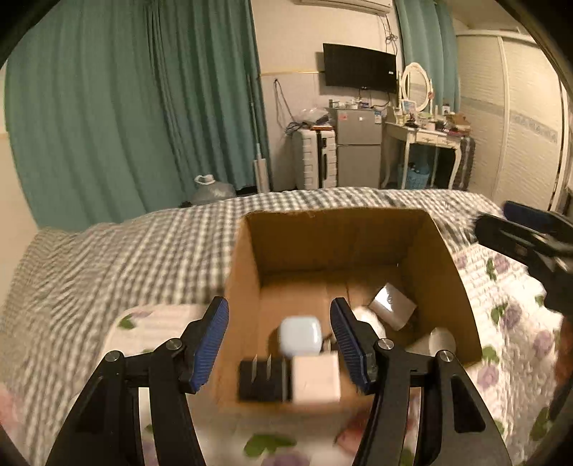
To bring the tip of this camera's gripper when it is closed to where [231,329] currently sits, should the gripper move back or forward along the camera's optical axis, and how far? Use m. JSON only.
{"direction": "forward", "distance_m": 0.037}

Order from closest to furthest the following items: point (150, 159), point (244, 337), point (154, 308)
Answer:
point (244, 337)
point (154, 308)
point (150, 159)

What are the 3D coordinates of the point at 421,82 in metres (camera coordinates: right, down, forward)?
(1.415, -1.608, 1.370)

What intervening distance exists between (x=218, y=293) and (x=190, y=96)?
6.733ft

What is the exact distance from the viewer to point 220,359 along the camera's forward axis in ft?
0.452

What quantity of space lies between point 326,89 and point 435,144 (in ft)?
3.603

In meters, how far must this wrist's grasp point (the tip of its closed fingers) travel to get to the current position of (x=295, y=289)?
0.161

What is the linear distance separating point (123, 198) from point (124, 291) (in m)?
1.124

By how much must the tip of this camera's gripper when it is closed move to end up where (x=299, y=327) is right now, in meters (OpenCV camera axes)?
(0.024, 0.056, 0.101)

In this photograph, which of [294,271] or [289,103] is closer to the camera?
[294,271]

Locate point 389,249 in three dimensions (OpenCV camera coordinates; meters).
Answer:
(0.150, 0.006, 0.271)

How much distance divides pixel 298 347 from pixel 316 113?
1698 millimetres

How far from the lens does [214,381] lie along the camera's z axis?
0.126m

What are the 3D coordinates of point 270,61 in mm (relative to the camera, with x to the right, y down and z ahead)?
(-65, -1611, 1428)

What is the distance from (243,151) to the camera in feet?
6.457

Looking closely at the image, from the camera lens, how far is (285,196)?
1.475 ft

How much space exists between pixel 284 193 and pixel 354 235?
0.242 meters

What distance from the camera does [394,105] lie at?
1.592 m

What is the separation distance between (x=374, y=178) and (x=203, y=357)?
6.531 feet

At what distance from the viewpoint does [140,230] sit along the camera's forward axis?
40.8 centimetres

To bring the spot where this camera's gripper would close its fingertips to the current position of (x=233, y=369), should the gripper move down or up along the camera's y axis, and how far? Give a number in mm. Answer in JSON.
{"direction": "down", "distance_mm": 67}

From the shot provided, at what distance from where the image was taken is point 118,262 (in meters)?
0.325

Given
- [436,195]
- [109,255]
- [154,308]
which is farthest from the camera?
[436,195]

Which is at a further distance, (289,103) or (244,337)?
(289,103)

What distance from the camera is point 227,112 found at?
5.602ft

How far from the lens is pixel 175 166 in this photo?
1.878m
